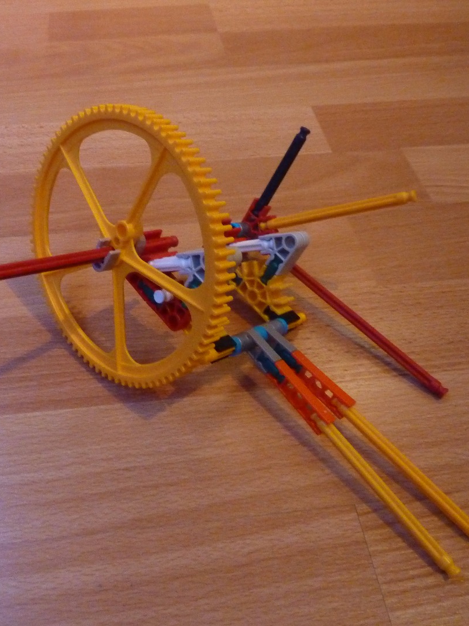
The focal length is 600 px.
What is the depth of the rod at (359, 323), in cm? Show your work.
Edges: (292, 268), (445, 395)
True size ~ 10.8 cm
Size in pixels = sqrt((445 - 292)**2 + (395 - 268)**2) = 199 px
Depth = focal length * true size / size in pixels = 600 * 10.8 / 199 = 32.6 cm
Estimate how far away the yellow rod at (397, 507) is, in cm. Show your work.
Edges: (324, 422), (455, 574)
True size ~ 8.8 cm
Size in pixels = sqrt((455 - 324)**2 + (574 - 422)**2) = 201 px
Depth = focal length * true size / size in pixels = 600 * 8.8 / 201 = 26.3 cm
